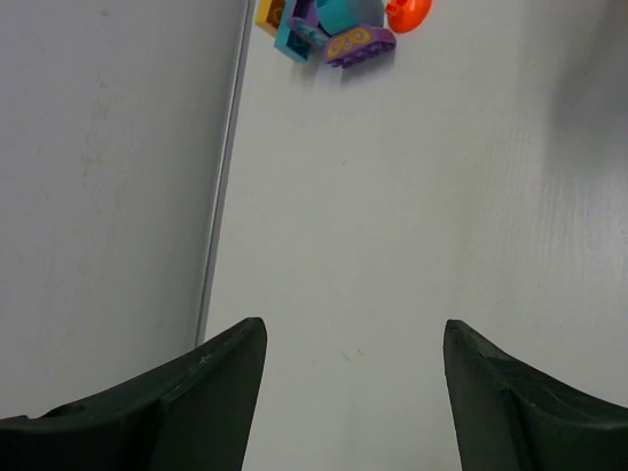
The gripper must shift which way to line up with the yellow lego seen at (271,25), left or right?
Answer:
Left
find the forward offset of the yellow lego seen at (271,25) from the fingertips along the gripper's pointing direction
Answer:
Approximately 388 mm
